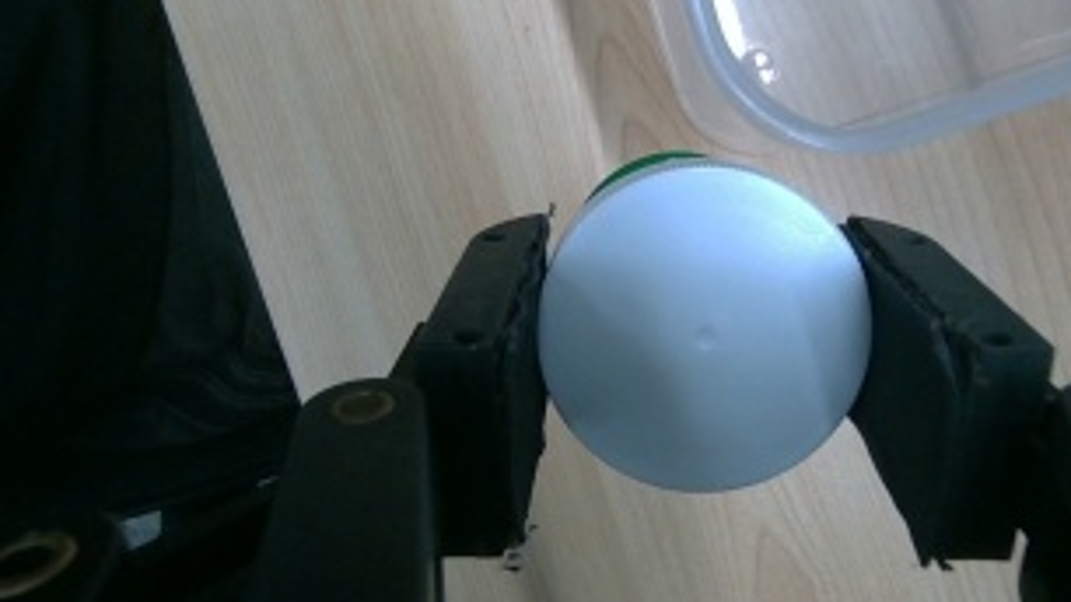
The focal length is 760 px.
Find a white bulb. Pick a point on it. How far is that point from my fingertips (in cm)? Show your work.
Where the fingertips would meet: pixel (688, 271), depth ≈ 11.2 cm
White bulb: pixel (698, 327), depth ≈ 8.4 cm
Forward = object depth − fingertip depth = 8.4 − 11.2 = -2.8 cm
Right of the fingertips ≈ -0.1 cm
Down from the fingertips ≈ 0.5 cm
Distance = √(forward² + right² + down²) = √((-2.8)² + (-0.1)² + 0.5²) = 2.8 cm
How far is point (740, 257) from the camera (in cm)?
8.5
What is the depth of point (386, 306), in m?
0.252
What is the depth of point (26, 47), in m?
0.287
